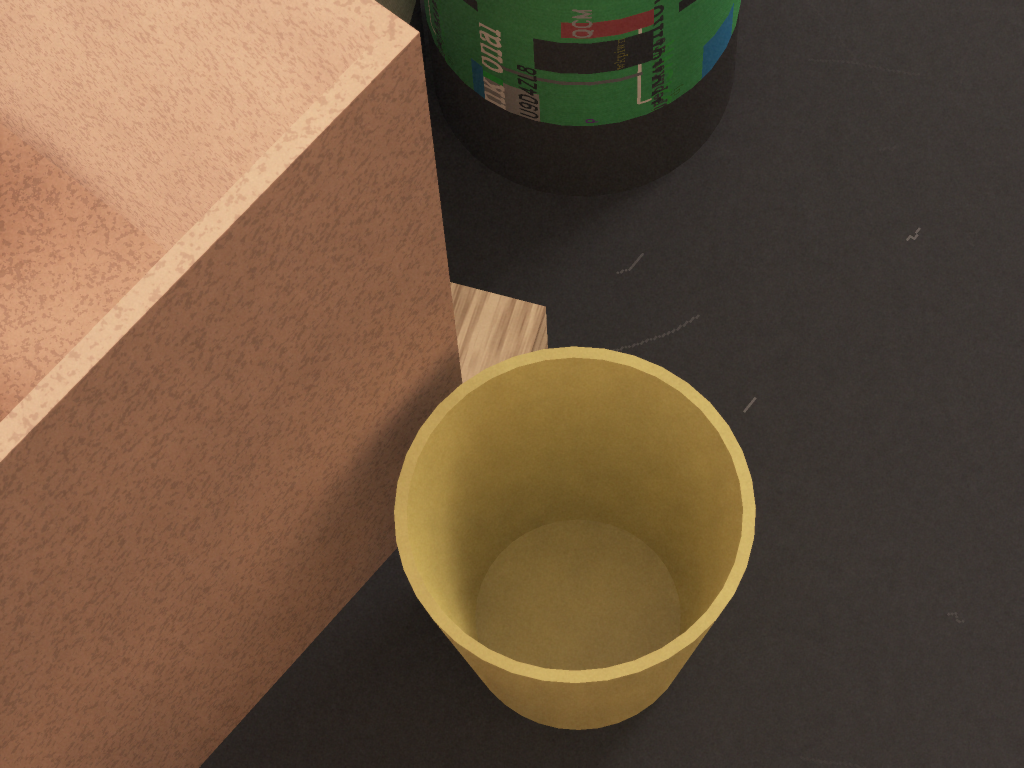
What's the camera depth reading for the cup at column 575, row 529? 70.7 centimetres
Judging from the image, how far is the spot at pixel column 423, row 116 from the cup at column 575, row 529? 18.9 centimetres
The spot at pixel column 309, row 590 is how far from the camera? 67.3 centimetres
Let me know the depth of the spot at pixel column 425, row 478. 64.3 centimetres
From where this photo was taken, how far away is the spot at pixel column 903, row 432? 72.0 centimetres
